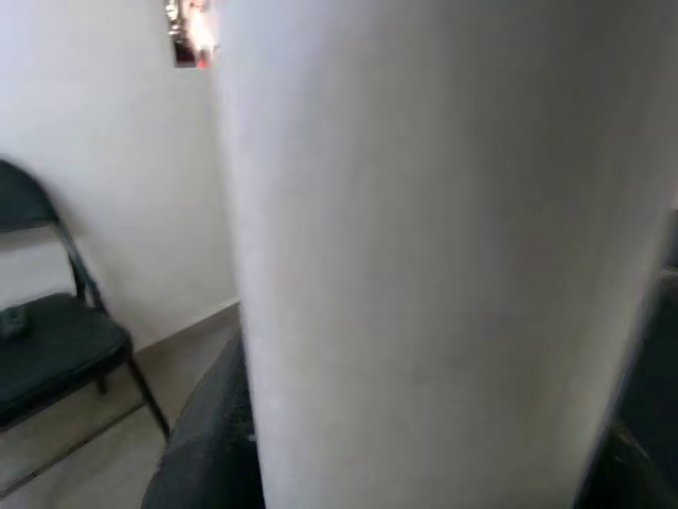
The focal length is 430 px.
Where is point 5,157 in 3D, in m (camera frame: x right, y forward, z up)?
(-0.668, 0.852, 0.184)

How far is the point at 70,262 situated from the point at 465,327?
40.73 inches

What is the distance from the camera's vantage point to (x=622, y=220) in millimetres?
49

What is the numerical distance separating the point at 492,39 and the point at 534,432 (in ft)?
0.162

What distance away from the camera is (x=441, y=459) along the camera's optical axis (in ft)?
0.194

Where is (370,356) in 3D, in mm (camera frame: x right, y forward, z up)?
(4, 55, -14)

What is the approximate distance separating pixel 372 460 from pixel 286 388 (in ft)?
0.053

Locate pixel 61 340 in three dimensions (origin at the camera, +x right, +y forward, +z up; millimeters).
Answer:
(-536, 821, -177)

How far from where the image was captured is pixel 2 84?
816mm

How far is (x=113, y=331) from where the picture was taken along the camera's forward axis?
838 millimetres

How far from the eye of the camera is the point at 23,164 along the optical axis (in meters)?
0.875

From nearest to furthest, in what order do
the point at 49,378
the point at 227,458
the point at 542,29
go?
the point at 542,29, the point at 227,458, the point at 49,378

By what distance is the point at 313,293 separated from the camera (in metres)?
0.054

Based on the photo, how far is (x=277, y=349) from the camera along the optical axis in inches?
2.33

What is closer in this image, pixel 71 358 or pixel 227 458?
pixel 227 458

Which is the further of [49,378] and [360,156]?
[49,378]

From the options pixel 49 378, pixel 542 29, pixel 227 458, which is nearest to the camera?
pixel 542 29

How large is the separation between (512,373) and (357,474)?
0.088ft

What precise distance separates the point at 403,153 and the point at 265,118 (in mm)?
16

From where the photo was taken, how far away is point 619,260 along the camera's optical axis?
0.169ft

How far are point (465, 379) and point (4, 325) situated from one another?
1009 mm

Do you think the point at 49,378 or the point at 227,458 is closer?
the point at 227,458

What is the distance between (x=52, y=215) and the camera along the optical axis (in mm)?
880
